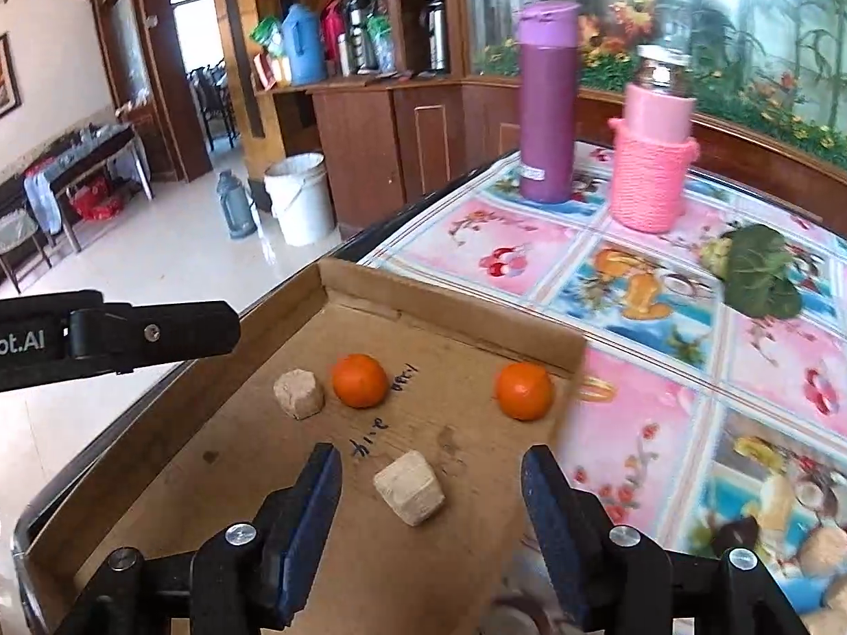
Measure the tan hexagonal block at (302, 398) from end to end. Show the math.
Physical span ≈ 3.1 cm
Edges: (288, 371), (311, 416)
Apparent span = √((311 - 288)² + (416 - 371)²) = 51 px
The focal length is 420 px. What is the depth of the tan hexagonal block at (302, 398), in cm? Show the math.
Distance = focal length · physical span / apparent span = 420 · 3.1 / 51 = 25.5 cm
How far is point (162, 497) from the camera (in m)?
0.202
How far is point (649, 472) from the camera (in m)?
0.201
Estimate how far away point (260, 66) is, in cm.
150.5
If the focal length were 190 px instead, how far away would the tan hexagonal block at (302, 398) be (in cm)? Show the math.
Distance = focal length · physical span / apparent span = 190 · 3.1 / 51 = 11.5 cm
